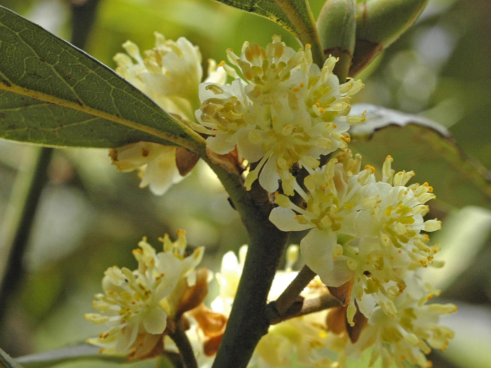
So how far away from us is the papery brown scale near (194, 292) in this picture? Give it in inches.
4 inches.
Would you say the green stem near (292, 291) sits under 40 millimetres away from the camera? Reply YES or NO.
NO.
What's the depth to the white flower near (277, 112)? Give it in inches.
4 inches.
